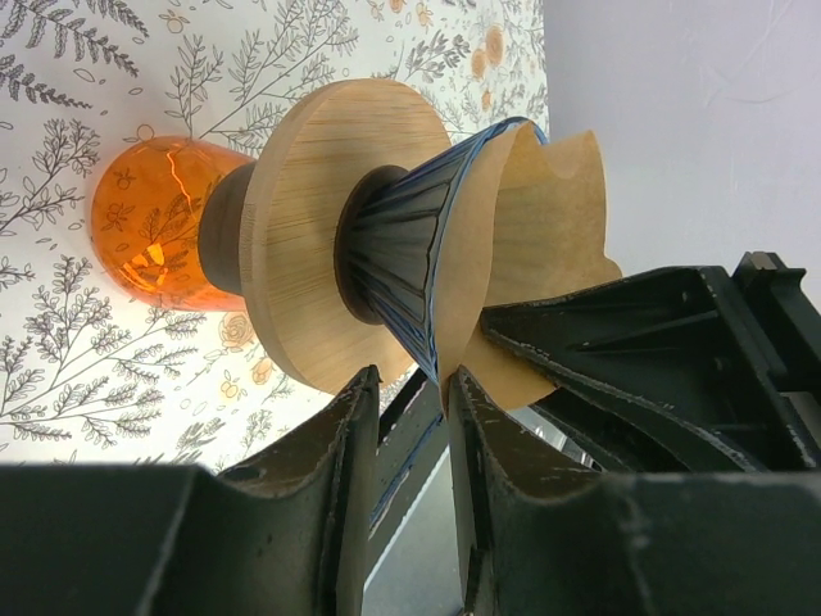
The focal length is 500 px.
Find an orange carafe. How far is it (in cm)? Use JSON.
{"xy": [153, 218], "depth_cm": 23.1}
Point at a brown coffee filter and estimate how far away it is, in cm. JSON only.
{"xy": [539, 218], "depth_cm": 19.4}
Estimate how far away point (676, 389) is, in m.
0.159
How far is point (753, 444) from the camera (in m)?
0.139
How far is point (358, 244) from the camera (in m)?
0.171
